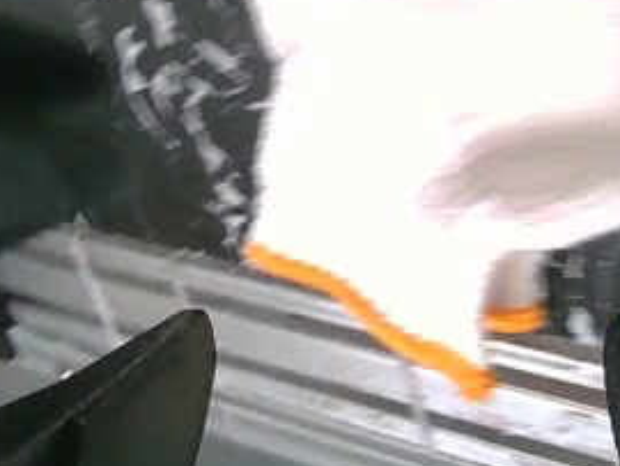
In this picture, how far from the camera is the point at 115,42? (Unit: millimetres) 272 mm.
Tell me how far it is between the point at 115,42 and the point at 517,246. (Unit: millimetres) 144 mm.
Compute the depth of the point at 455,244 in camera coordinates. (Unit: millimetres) 201 mm.
